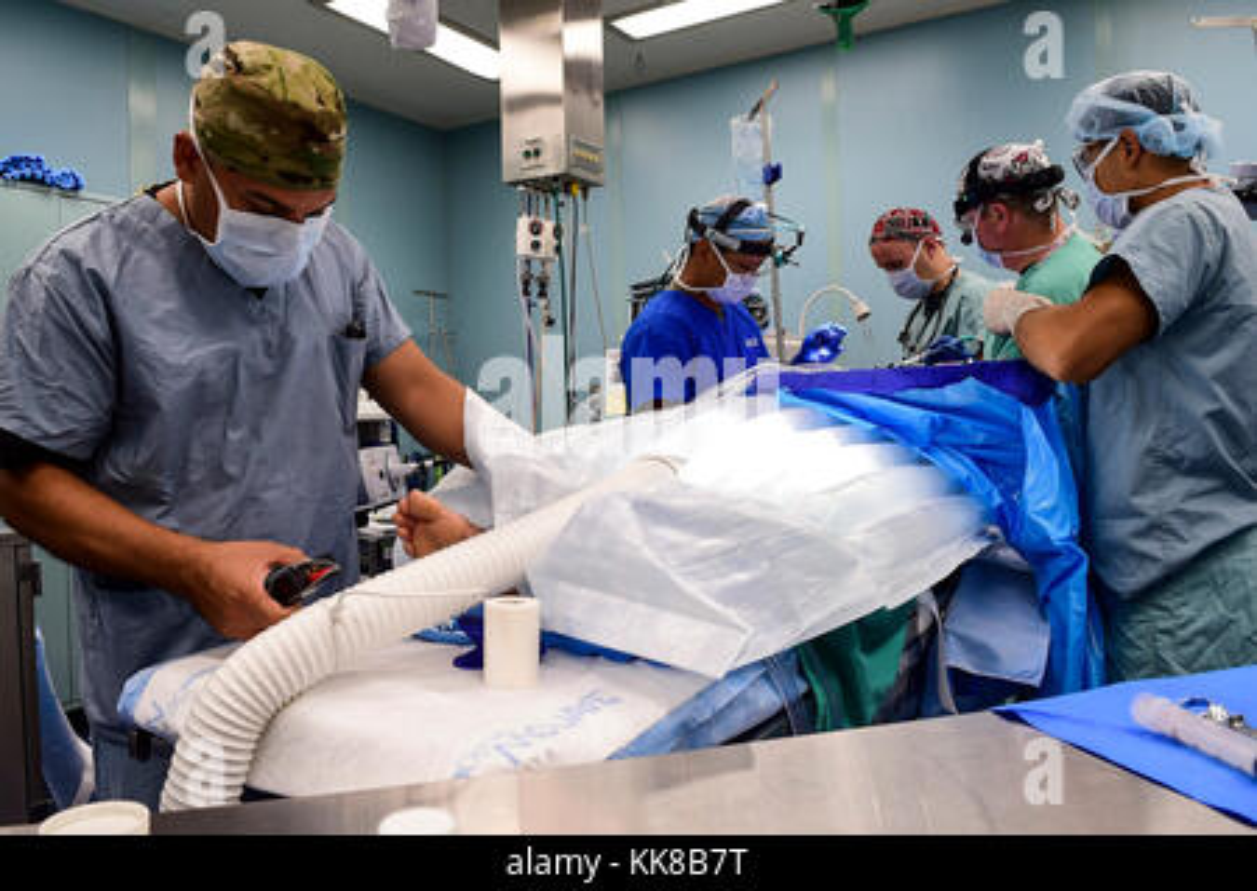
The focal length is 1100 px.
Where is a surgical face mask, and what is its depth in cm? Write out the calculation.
Position in the image: (258, 241)
Opposite edges: (180, 202), (305, 263)
Apparent size = sqrt((305 - 180)**2 + (263 - 202)**2) = 139 px
True size ~ 20.4 cm
Distance from the camera = focal length * true size / apparent size = 1100 * 20.4 / 139 = 161.4 cm
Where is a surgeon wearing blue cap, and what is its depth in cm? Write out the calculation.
Position in the image: (702, 311)
Opposite edges: (649, 409), (755, 205)
Apparent size = sqrt((755 - 649)**2 + (409 - 205)**2) = 230 px
True size ~ 58.0 cm
Distance from the camera = focal length * true size / apparent size = 1100 * 58.0 / 230 = 277.4 cm
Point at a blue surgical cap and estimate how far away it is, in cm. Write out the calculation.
Position in the image: (1146, 115)
Opposite edges: (1074, 101), (1219, 129)
Apparent size = sqrt((1219 - 1074)**2 + (129 - 101)**2) = 148 px
True size ~ 25.0 cm
Distance from the camera = focal length * true size / apparent size = 1100 * 25.0 / 148 = 185.8 cm
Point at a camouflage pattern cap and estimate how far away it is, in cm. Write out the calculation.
Position in the image: (272, 115)
Opposite edges: (205, 68), (339, 166)
Apparent size = sqrt((339 - 205)**2 + (166 - 68)**2) = 166 px
True size ~ 22.3 cm
Distance from the camera = focal length * true size / apparent size = 1100 * 22.3 / 166 = 147.8 cm
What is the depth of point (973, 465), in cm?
164.3
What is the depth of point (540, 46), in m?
2.739
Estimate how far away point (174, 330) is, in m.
1.582
